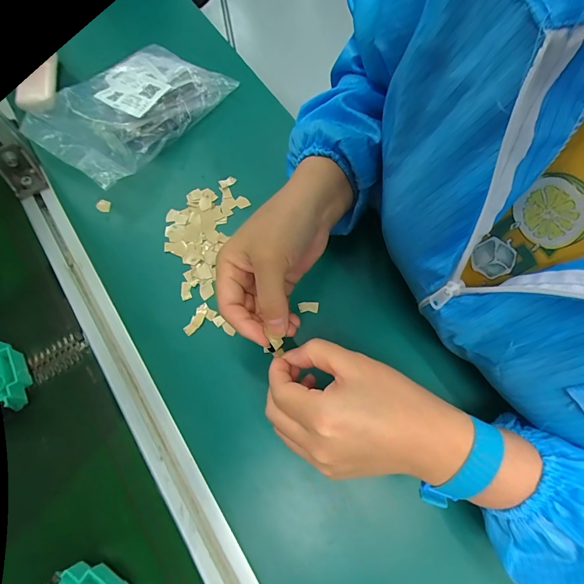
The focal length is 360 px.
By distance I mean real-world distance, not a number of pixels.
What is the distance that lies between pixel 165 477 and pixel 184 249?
0.224 m

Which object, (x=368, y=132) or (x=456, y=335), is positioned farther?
(x=368, y=132)

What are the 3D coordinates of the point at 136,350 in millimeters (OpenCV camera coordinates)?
(-155, 58, 359)

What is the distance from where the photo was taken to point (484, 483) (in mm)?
230

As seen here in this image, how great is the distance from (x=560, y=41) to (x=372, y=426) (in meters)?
0.211

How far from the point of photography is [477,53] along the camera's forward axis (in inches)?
8.05

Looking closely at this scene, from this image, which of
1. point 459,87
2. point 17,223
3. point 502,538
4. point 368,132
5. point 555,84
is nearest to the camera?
point 555,84

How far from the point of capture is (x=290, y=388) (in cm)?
24.7

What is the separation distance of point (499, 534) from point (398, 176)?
264 millimetres

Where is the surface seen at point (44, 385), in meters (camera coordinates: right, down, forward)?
(-0.240, 0.091, 0.352)

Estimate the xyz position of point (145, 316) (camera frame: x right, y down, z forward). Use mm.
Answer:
(-151, 25, 372)

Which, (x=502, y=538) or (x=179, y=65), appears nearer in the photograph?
(x=502, y=538)

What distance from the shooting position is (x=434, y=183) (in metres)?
0.241

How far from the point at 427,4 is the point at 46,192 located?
0.422 meters

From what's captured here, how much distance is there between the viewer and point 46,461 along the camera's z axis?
0.339m

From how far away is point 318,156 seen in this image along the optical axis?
30.4cm

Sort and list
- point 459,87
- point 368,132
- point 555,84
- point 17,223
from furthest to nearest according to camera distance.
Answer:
point 17,223 → point 368,132 → point 459,87 → point 555,84

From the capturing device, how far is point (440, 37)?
21.4 centimetres

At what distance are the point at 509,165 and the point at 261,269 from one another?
0.160 meters

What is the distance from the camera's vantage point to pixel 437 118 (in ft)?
0.766

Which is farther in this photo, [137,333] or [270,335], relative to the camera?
[137,333]

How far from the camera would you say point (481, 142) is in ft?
0.694

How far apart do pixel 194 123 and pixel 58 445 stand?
0.379 m
